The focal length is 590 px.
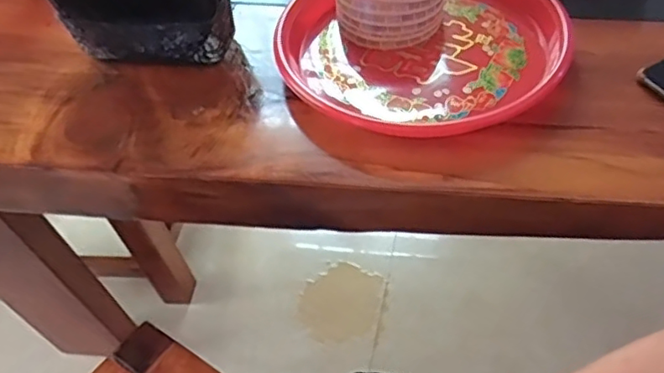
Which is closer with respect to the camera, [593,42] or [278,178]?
[278,178]

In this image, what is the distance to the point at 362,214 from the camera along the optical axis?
1.738ft

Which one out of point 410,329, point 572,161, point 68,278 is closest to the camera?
point 572,161

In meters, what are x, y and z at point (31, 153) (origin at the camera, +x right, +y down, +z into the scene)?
(-0.264, -0.031, 0.578)

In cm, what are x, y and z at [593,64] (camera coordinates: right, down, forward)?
(27.2, -12.6, 56.9)

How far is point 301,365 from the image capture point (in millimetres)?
1176

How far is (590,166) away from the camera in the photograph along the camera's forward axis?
0.481 m

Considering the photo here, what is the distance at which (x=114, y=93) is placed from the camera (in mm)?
625

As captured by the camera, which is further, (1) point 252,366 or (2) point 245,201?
(1) point 252,366

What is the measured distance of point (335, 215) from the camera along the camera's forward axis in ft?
1.765

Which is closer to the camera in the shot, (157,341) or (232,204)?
(232,204)

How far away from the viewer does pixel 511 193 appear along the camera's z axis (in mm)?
475

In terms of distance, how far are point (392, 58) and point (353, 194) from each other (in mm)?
181

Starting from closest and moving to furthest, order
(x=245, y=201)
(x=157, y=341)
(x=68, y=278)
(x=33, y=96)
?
(x=245, y=201), (x=33, y=96), (x=157, y=341), (x=68, y=278)

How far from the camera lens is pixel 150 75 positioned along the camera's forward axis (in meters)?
0.635

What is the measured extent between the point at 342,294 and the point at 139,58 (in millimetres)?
763

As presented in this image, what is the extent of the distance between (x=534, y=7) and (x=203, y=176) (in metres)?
0.390

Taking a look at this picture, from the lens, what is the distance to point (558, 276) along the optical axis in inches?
45.85

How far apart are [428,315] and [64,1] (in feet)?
2.776

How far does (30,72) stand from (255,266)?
75.6 cm

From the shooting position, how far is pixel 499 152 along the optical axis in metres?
0.497

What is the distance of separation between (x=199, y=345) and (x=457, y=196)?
0.883 m

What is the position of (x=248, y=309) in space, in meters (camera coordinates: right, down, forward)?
(-0.158, 0.247, 1.241)
